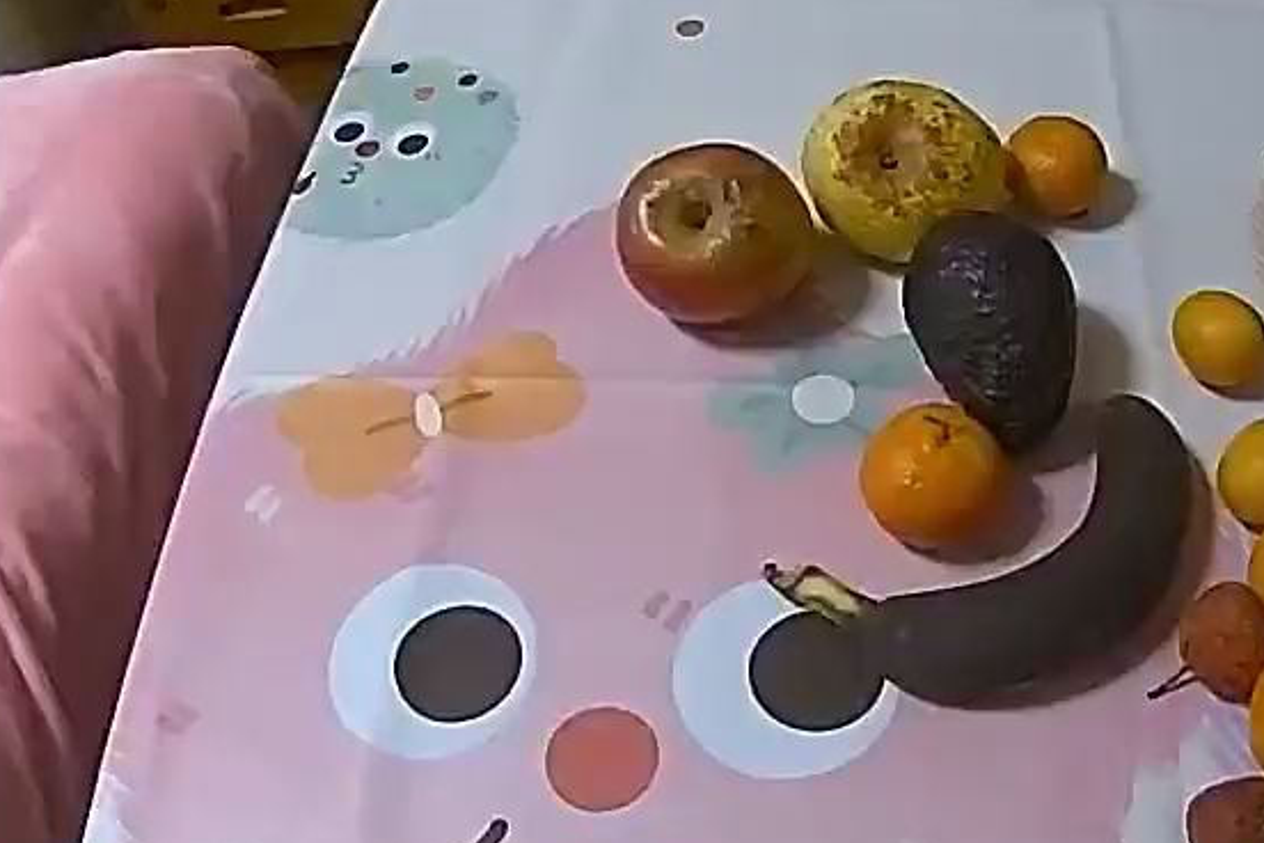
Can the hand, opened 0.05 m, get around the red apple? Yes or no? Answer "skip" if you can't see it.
No
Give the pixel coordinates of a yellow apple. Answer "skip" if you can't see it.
<903, 166>
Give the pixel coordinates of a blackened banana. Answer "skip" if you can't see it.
<1036, 589>
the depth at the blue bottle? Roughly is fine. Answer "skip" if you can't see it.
skip
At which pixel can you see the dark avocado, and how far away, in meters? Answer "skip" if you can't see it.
<994, 331>, 0.44 m
